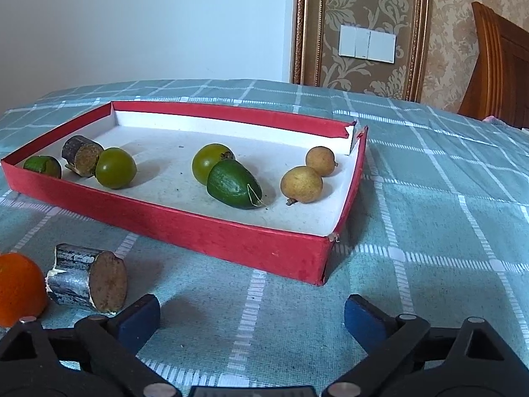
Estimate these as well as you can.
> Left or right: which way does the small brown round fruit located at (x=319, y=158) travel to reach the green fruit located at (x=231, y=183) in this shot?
Left
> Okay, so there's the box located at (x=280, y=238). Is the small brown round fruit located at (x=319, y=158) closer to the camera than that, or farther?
Farther
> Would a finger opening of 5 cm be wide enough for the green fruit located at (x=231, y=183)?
Yes
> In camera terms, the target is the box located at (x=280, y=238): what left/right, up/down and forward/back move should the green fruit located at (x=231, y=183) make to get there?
Right: 2.8 cm; down: 3.5 cm; back: 5.9 cm
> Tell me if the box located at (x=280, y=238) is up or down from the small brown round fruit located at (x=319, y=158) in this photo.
Down
